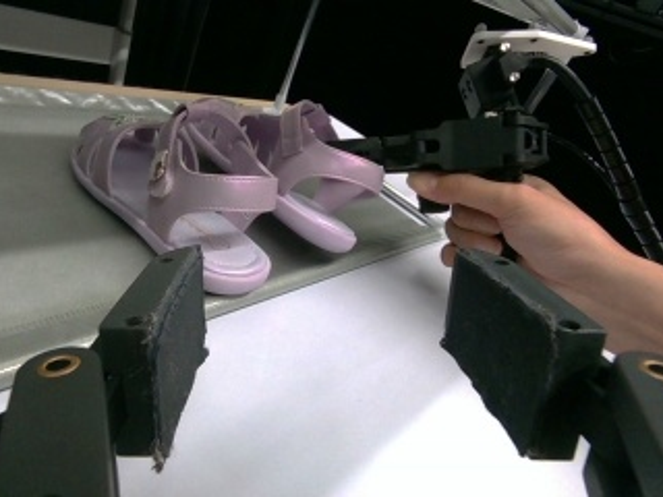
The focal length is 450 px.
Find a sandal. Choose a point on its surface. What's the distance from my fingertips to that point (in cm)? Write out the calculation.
Where the fingertips would meet: pixel (326, 278), depth: about 11.4 cm
Sandal: pixel (189, 206), depth: about 21.6 cm
Forward = object depth - fingertip depth = 21.6 - 11.4 = 10.2 cm
Right of the fingertips: about -5.7 cm
Down from the fingertips: about -2.8 cm
Straight-line distance = sqrt(forward^2 + right^2 + down^2) = sqrt(10.2^2 + (-5.7)^2 + (-2.8)^2) = 12.0 cm
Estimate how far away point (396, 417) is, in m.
0.221
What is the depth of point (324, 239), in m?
0.276
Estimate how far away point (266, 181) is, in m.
0.220
